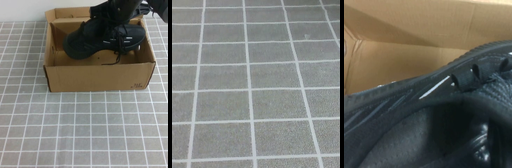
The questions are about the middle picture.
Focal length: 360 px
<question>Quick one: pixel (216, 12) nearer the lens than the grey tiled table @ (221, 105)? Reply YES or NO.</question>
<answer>NO</answer>
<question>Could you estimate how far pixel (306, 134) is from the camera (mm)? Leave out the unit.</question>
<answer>290</answer>
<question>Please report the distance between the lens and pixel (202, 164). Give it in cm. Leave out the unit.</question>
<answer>26.6</answer>
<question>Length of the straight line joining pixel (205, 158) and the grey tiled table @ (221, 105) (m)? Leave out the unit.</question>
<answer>0.060</answer>
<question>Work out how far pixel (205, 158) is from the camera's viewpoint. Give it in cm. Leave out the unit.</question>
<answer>27.0</answer>
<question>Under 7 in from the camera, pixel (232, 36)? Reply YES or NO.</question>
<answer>NO</answer>
